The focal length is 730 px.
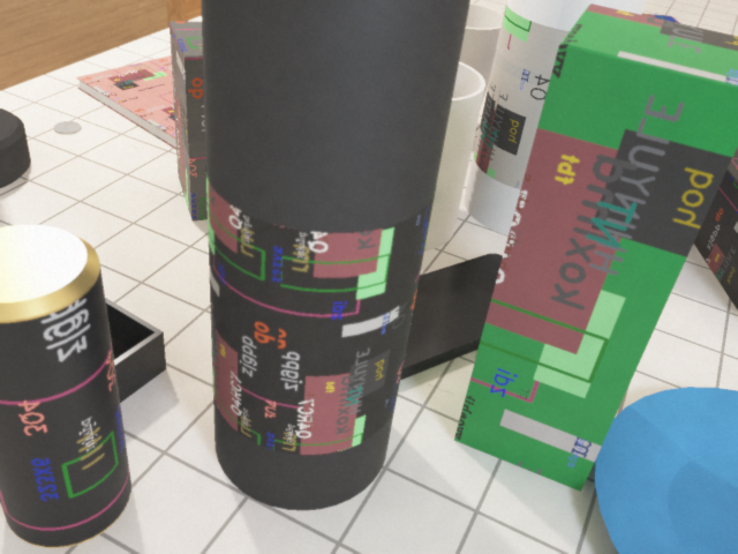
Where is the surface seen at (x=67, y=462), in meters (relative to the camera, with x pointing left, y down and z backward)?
(0.115, 0.071, -0.277)

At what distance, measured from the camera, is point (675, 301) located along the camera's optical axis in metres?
0.50

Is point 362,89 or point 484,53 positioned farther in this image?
point 484,53

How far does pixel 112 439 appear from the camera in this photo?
29.3 cm

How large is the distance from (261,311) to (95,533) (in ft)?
0.43

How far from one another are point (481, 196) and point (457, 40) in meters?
0.32

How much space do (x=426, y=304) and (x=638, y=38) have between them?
0.23 m

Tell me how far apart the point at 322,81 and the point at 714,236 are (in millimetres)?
422

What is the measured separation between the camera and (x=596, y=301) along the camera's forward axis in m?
0.30

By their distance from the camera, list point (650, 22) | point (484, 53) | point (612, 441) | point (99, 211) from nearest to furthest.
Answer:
1. point (650, 22)
2. point (612, 441)
3. point (99, 211)
4. point (484, 53)

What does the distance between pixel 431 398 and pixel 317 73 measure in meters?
0.24

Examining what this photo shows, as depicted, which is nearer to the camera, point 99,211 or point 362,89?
point 362,89

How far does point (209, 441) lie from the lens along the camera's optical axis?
0.36 meters

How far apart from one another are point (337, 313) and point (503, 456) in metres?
0.15

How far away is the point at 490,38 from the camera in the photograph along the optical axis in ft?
1.95

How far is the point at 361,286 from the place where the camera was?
26.3 centimetres

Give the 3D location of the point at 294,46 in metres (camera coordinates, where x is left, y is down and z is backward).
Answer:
(0.021, -0.066, -0.207)

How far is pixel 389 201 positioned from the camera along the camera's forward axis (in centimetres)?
24.5

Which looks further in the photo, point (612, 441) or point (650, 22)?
point (612, 441)

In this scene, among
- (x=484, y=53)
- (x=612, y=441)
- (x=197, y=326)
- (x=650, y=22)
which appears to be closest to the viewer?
(x=650, y=22)

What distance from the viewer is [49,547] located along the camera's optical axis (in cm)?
30.5

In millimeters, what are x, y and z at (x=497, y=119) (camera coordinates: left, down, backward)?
(-91, -111, -511)

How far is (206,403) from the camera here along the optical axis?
1.257ft
